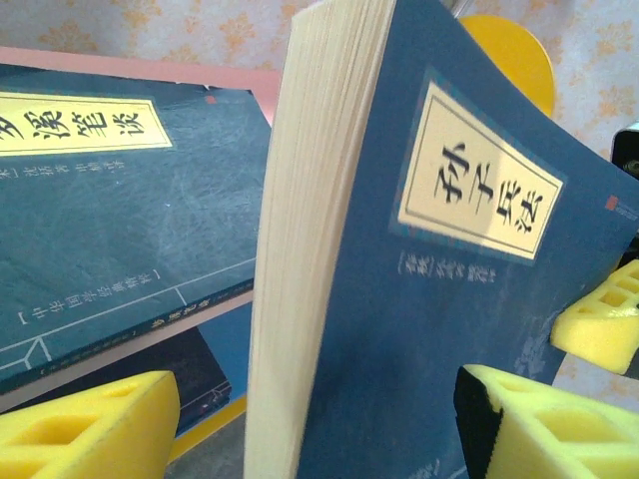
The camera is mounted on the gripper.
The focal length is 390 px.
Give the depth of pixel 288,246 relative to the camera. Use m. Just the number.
0.079
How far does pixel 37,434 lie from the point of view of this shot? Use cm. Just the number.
6.7
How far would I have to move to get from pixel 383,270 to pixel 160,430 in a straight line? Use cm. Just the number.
5.8
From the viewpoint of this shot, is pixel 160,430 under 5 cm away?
No.
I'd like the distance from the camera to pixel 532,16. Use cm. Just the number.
67.6
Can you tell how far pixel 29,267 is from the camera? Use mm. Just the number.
133
